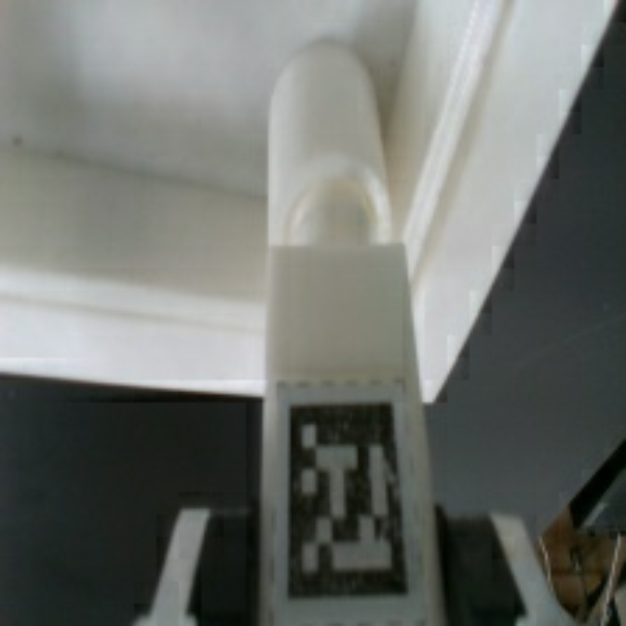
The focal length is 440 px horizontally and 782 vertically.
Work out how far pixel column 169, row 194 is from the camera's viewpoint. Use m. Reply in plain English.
The range from the camera to pixel column 169, row 194 is 0.138 m.
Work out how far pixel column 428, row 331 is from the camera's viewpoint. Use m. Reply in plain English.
The range from the camera to pixel column 428, row 331 is 0.140 m.
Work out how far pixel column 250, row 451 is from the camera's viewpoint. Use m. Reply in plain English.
The range from the camera to pixel column 250, row 451 is 0.226 m.
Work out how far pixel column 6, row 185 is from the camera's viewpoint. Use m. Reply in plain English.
The range from the camera to pixel column 6, row 185 is 0.127 m.
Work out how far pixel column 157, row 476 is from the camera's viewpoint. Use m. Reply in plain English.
The range from the camera to pixel column 157, row 476 is 0.232 m.
